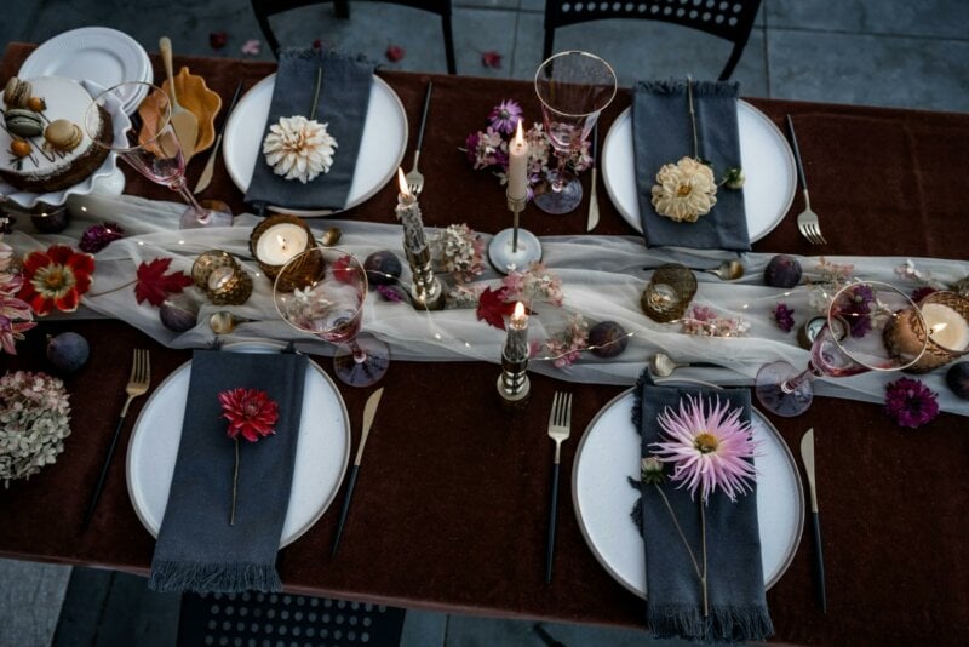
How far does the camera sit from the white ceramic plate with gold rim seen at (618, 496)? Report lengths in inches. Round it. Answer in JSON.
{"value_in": 37}

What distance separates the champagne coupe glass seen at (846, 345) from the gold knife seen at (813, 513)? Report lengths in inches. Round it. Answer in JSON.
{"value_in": 7}

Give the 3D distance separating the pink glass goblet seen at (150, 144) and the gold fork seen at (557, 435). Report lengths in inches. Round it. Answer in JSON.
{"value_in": 22}

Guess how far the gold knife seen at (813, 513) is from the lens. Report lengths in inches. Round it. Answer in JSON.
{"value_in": 37}

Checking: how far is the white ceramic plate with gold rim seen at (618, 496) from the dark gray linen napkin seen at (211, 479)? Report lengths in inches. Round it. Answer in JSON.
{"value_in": 18}

